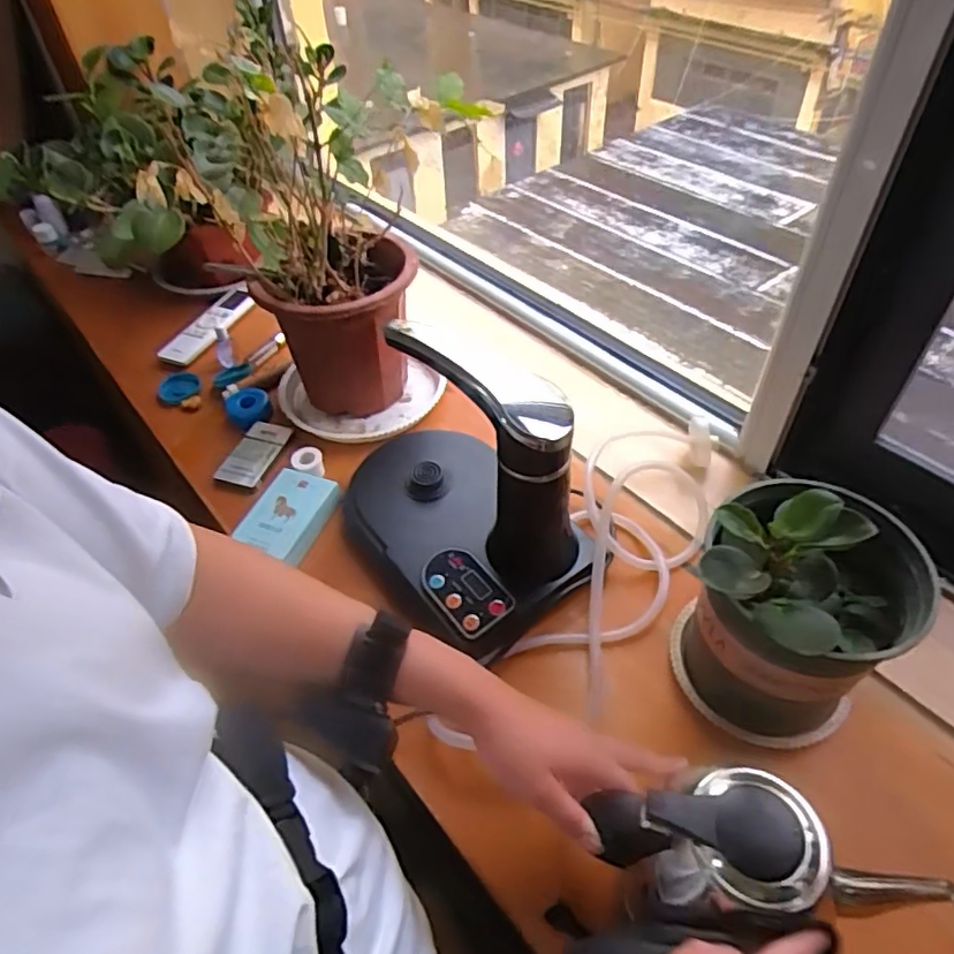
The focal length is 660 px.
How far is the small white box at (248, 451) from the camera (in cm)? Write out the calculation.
Opposite edges: (274, 424), (231, 485)
Actual span ≈ 9.1 cm
Span in pixels = √((274 − 231)² + (485 − 424)²) = 75 px
Distance = focal length × actual span / span in pixels = 660 × 9.1 / 75 = 80.1 cm
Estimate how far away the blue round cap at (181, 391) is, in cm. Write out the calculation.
Opposite edges: (156, 389), (201, 389)
Actual span ≈ 6.0 cm
Span in pixels = 201 − 156 = 45 px
Distance = focal length × actual span / span in pixels = 660 × 6.0 / 45 = 88.0 cm
